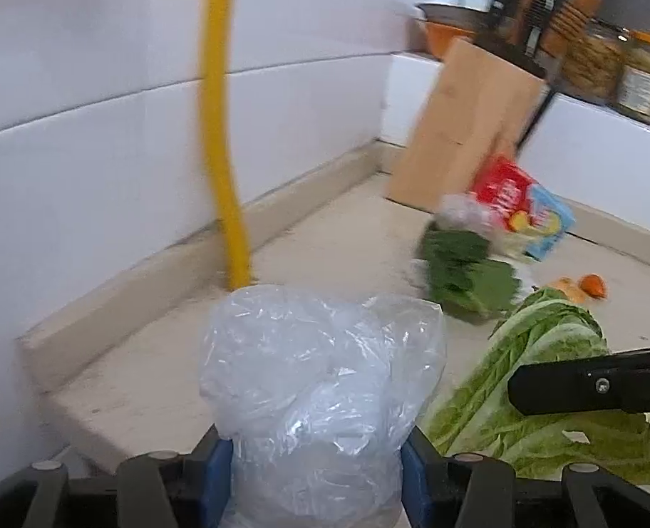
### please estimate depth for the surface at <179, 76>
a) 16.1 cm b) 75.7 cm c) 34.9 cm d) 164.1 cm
c) 34.9 cm

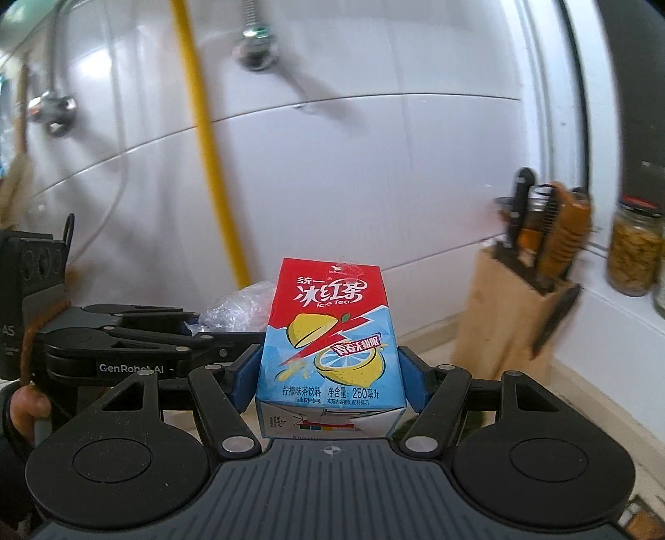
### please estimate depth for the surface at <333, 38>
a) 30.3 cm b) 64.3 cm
a) 30.3 cm

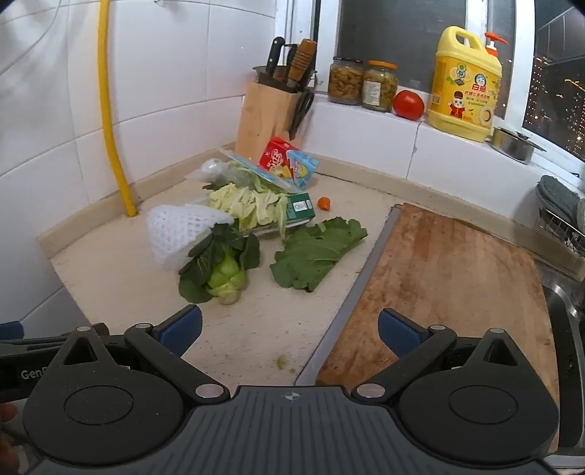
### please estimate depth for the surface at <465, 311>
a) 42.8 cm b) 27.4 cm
b) 27.4 cm

